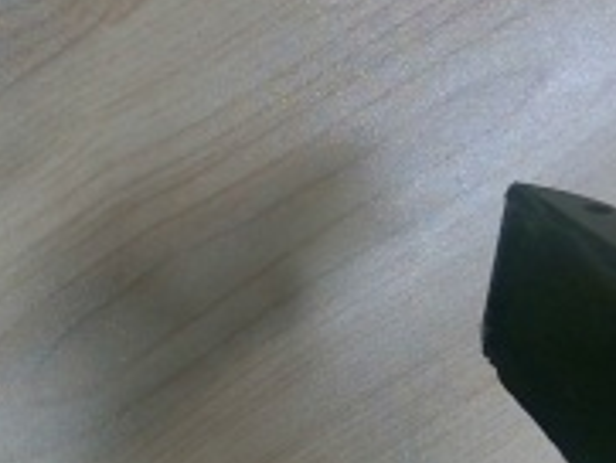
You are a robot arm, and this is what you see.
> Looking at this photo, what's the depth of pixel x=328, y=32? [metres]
0.127
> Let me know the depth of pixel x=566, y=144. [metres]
0.138
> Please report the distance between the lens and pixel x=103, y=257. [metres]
0.125
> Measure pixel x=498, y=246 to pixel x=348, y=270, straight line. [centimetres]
3.4
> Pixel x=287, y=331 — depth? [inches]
5.3
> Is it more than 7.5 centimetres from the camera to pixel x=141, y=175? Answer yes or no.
Yes
